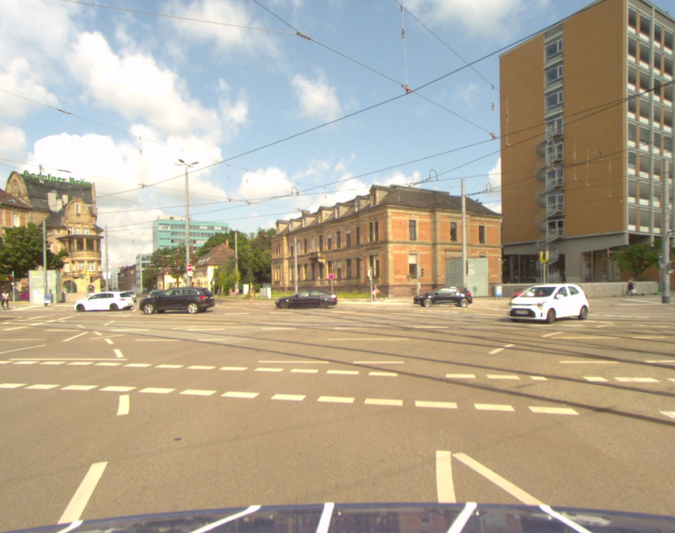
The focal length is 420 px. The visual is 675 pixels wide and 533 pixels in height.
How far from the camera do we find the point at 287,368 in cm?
856

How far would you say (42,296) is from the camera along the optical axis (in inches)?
1980

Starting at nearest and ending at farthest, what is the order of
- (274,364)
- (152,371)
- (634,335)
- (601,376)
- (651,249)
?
(601,376), (152,371), (274,364), (634,335), (651,249)

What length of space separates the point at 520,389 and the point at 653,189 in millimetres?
63089

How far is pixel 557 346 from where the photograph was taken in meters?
10.9

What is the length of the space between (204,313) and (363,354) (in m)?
18.3

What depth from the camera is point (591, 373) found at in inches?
303

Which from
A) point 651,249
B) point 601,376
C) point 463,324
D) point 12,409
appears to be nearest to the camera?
point 12,409

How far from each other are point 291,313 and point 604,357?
17819 mm

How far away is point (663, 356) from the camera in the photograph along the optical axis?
9.22 m

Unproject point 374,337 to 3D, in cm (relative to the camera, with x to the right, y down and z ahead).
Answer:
(116, 229, 1321)

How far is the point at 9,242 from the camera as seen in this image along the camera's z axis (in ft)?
191

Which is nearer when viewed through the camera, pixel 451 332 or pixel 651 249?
pixel 451 332

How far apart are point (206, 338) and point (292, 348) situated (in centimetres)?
400

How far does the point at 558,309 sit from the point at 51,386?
48.5ft

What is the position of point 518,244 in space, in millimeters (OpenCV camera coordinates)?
(28049, -3258, 66081)

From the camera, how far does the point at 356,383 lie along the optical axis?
727cm

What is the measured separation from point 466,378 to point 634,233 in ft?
187

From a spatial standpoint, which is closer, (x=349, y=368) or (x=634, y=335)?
(x=349, y=368)

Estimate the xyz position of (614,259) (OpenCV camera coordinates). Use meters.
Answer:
(37.59, -0.81, 57.99)

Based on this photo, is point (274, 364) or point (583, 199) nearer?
point (274, 364)

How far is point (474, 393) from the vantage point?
6464 millimetres

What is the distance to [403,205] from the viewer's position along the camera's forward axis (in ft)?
161
